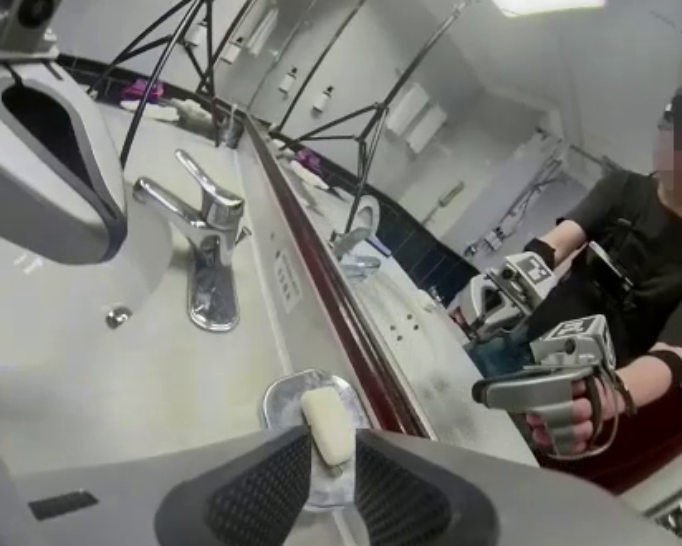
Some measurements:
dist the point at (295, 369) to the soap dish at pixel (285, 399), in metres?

0.114 m

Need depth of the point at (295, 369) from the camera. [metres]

0.284 m

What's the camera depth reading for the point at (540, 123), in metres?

1.347 m

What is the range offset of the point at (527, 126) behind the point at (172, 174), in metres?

0.909 m

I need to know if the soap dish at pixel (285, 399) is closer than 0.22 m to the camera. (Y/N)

Y

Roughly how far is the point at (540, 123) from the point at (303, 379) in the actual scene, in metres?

2.149 m

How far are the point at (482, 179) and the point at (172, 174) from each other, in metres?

1.847 m

